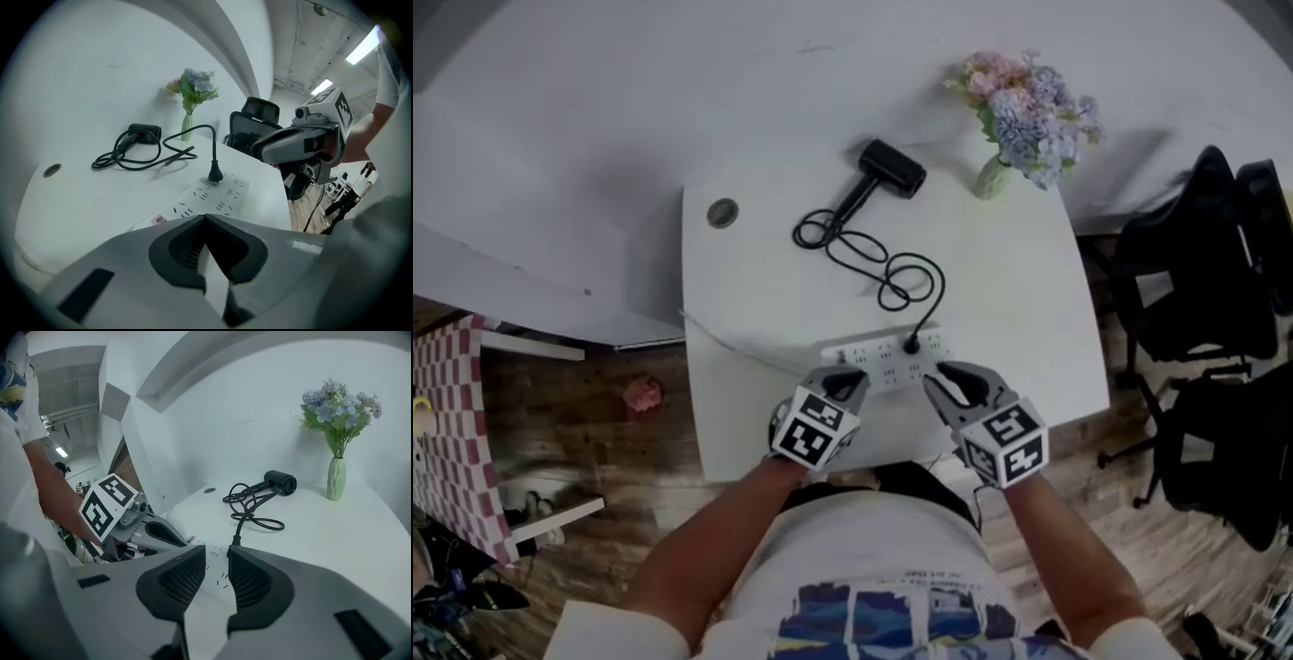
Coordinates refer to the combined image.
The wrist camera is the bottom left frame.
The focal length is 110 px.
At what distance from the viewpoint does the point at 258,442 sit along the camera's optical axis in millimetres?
415

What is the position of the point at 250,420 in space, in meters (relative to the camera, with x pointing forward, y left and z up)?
(0.391, -0.186, 0.317)

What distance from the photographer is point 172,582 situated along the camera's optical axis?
0.200 ft

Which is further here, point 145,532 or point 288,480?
point 288,480

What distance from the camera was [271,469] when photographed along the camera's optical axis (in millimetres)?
433

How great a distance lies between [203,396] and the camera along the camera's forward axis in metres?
0.463

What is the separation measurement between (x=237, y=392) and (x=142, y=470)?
2.692 feet

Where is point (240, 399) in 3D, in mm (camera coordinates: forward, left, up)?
(371, -141, 409)

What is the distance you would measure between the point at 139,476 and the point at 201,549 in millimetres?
1060

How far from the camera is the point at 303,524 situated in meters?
0.209

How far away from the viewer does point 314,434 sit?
0.863 ft

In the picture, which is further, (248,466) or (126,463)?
(126,463)

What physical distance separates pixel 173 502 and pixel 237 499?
0.571 m

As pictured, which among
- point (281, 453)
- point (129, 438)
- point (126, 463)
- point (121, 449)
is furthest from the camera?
point (126, 463)

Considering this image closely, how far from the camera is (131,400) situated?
1.796 ft

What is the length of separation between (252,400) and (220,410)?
6.29 inches

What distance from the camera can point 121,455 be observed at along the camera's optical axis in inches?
69.34
